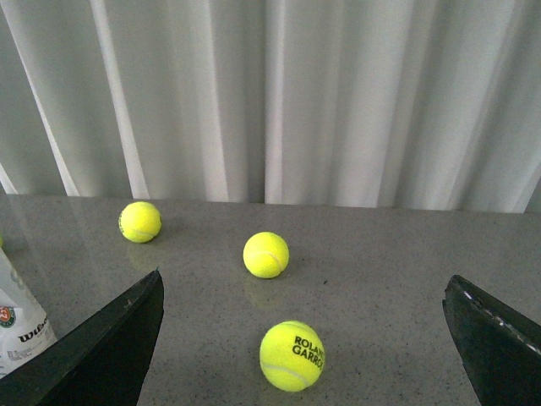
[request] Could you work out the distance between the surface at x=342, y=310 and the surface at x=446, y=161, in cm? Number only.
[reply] 38.3
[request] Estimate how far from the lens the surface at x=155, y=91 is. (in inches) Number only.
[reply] 24.1
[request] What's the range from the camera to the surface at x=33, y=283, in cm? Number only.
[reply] 49.0
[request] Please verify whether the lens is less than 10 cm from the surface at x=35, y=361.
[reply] yes
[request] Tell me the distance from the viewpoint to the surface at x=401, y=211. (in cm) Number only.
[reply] 69.1
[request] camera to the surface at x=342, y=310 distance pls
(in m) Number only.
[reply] 0.454
